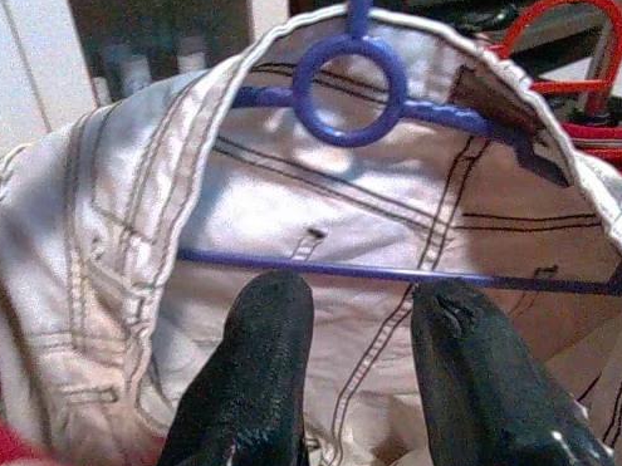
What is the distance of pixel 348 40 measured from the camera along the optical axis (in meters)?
0.180

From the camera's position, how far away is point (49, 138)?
0.206 meters

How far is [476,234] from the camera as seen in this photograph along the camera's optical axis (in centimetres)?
22.6

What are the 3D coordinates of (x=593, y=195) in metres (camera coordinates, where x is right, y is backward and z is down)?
(0.093, -0.168, -0.012)

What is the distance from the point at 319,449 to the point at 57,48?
1.700 ft

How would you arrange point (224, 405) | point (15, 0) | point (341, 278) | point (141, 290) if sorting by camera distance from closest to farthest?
point (224, 405), point (141, 290), point (341, 278), point (15, 0)

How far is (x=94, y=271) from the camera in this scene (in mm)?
193

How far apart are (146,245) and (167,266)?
13 mm

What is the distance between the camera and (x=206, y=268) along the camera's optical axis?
23.5 centimetres

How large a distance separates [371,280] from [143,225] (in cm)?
11.0

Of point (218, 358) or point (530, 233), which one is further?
point (530, 233)

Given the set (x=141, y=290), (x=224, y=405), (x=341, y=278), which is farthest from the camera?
(x=341, y=278)

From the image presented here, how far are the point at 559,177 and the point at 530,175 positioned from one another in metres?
0.013

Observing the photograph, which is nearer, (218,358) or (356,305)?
(218,358)

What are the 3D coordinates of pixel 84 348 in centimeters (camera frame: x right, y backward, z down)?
(-9.0, -20.2, 4.6)

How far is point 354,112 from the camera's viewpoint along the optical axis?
200mm

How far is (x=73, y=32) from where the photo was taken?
0.574 meters

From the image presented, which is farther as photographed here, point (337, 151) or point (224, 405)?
point (337, 151)

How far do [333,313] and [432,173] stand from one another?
0.273ft

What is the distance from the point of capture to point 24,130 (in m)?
0.582

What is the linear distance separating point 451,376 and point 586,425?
0.059ft

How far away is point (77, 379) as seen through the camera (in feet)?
0.672

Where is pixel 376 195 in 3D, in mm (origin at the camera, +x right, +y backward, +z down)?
(28, -223, -16)
